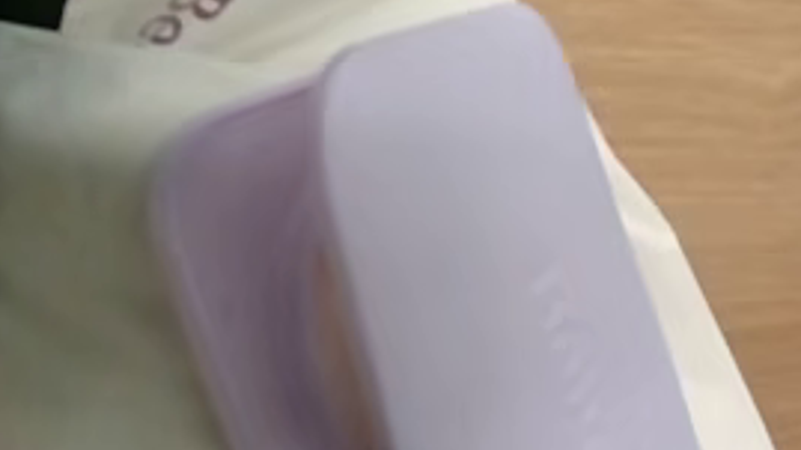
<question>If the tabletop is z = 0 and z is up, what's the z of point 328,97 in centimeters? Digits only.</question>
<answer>10.2</answer>
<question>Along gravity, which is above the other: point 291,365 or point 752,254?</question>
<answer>point 291,365</answer>
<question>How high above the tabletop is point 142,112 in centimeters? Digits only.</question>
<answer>8.3</answer>
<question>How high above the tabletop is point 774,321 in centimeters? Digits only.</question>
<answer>0.0</answer>
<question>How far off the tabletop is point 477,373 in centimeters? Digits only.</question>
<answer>10.2</answer>
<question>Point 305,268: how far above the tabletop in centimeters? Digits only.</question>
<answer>9.5</answer>
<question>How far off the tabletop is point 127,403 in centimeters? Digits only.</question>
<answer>7.0</answer>
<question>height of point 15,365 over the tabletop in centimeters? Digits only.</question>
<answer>5.5</answer>
